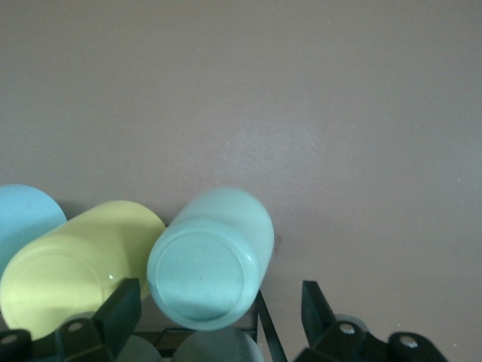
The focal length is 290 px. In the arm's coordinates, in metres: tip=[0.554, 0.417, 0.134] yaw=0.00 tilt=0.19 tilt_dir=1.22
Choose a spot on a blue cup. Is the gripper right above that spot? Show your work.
Blue cup: pixel (31, 214)
Where the gripper would land: (223, 288)
Gap right in the picture ≈ -0.125 m
Gap up in the picture ≈ 0.042 m
Picture right, in the arm's axes = (cos(yaw), sin(yaw)) = (cos(0.00), sin(0.00)) = (1.000, 0.000)
Picture up, in the arm's axes = (-sin(yaw), cos(yaw)) = (0.000, 1.000)
Move = gap right × picture right + gap up × picture up = -0.125 × (1.000, 0.000) + 0.042 × (0.000, 1.000) = (-0.125, 0.042) m
Goal = tip + move = (0.554, 0.417) + (-0.125, 0.042) = (0.429, 0.459) m
Length of the move = √((-0.125)² + 0.042²) = 0.132 m
Lined up (within 0.02 m)? 0.132 ≥ 0.02, so no
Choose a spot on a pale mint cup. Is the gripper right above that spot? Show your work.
Pale mint cup: pixel (208, 262)
Where the gripper would land: (223, 288)
Gap right in the picture ≈ -0.008 m
Gap up in the picture ≈ 0.019 m
Picture right, in the arm's axes = (cos(yaw), sin(yaw)) = (cos(0.00), sin(0.00)) = (1.000, 0.000)
Picture up, in the arm's axes = (-sin(yaw), cos(yaw)) = (0.000, 1.000)
Move = gap right × picture right + gap up × picture up = -0.008 × (1.000, 0.000) + 0.019 × (0.000, 1.000) = (-0.008, 0.019) m
Goal = tip + move = (0.554, 0.417) + (-0.008, 0.019) = (0.546, 0.436) m
Length of the move = √((-0.008)² + 0.019²) = 0.021 m
Lined up (within 0.02 m)? 0.021 ≥ 0.02, so no
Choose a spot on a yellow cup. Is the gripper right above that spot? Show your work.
Yellow cup: pixel (61, 277)
Where the gripper would land: (223, 288)
Gap right in the picture ≈ -0.076 m
Gap up in the picture ≈ 0.014 m
Picture right, in the arm's axes = (cos(yaw), sin(yaw)) = (cos(0.00), sin(0.00)) = (1.000, 0.000)
Picture up, in the arm's axes = (-sin(yaw), cos(yaw)) = (0.000, 1.000)
Move = gap right × picture right + gap up × picture up = -0.076 × (1.000, 0.000) + 0.014 × (0.000, 1.000) = (-0.076, 0.014) m
Goal = tip + move = (0.554, 0.417) + (-0.076, 0.014) = (0.478, 0.431) m
Length of the move = √((-0.076)² + 0.014²) = 0.077 m
Lined up (within 0.02 m)? 0.077 ≥ 0.02, so no
